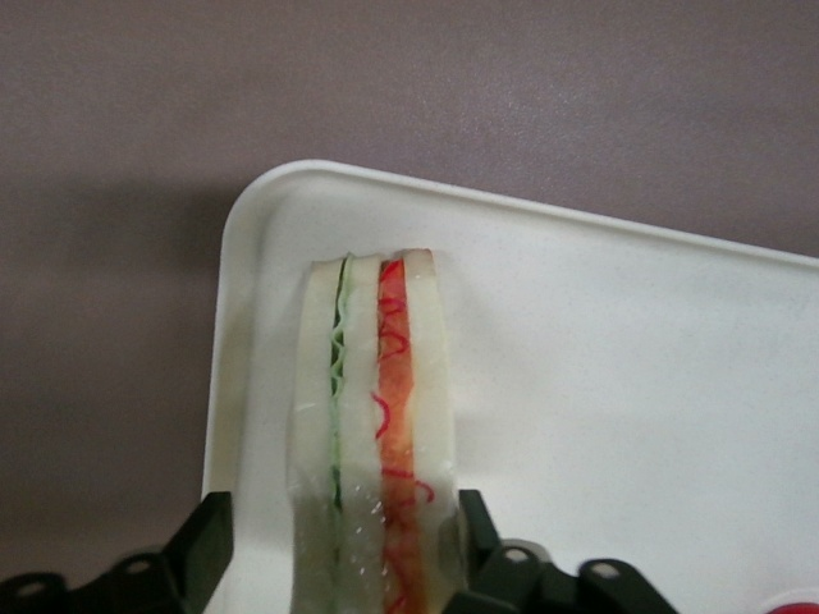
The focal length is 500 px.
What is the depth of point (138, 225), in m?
0.19
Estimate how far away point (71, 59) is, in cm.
17.1
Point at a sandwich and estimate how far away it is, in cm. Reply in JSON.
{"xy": [371, 422], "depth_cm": 15.3}
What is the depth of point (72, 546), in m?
0.22
